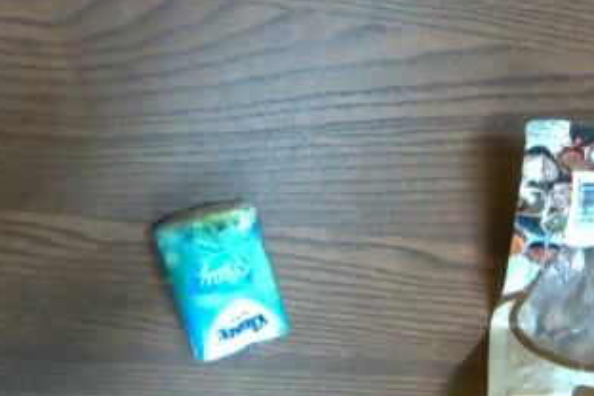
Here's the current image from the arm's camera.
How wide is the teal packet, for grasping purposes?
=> 5.0 centimeters
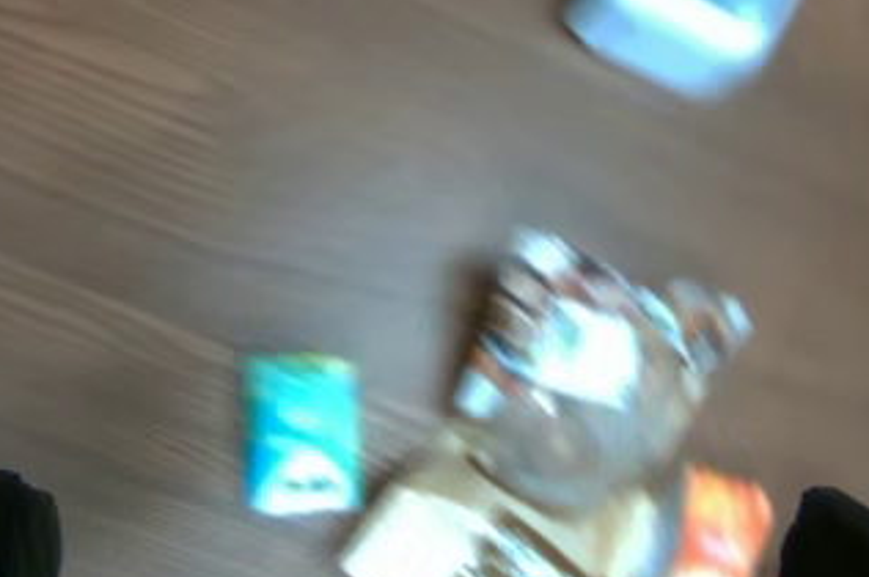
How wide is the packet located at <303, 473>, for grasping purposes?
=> 5.2 centimeters
